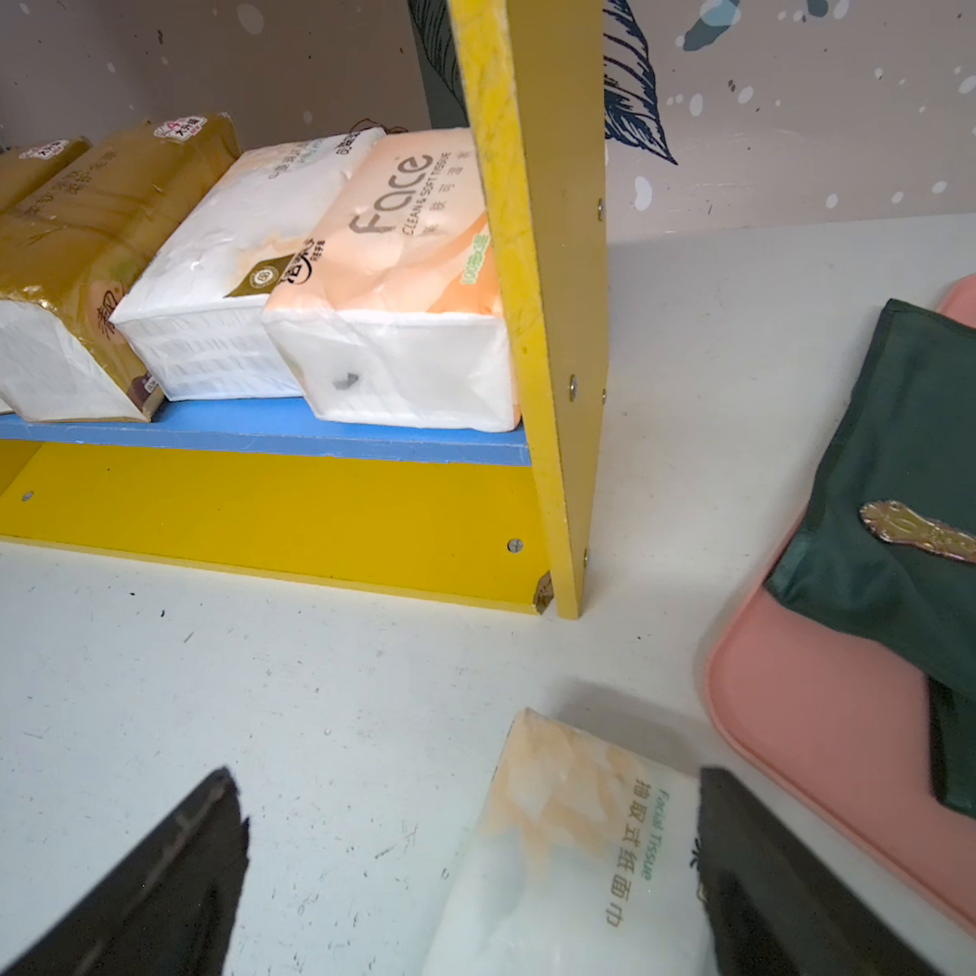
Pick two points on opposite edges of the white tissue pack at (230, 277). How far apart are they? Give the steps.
Physical size: about 13.0 cm
Edges: (191, 398), (273, 145)
Size in pixels = sqrt((273 - 191)^2 + (398 - 145)^2) = 266 px
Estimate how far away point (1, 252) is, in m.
0.233
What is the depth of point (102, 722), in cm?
33.8
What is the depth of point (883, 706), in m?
0.255
